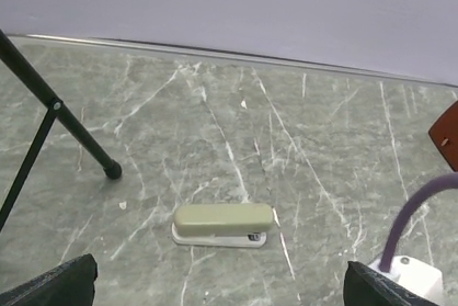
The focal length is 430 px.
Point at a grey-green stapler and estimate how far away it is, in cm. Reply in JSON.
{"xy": [224, 225], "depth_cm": 44.2}
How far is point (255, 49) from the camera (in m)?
0.710
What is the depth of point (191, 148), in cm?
54.7
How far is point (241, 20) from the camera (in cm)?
66.2
